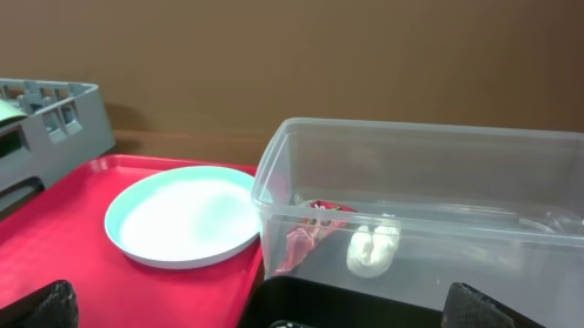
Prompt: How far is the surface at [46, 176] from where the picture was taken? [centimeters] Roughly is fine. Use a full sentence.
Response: The depth of the surface at [46, 176] is 49 cm.

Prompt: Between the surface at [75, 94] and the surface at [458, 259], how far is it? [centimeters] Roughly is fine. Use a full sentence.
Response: The surface at [458, 259] and the surface at [75, 94] sit about 59 cm from each other.

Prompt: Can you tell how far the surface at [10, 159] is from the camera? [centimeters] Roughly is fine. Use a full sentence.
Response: Looking through the camera, the surface at [10, 159] is about 44 cm away.

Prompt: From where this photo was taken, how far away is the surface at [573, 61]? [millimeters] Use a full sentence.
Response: The surface at [573, 61] appears at a camera distance of 525 mm.

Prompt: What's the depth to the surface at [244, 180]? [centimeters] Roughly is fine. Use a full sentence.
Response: Relative to the camera, the surface at [244, 180] sits at a depth of 48 cm.

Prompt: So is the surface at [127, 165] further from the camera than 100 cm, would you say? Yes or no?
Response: No.

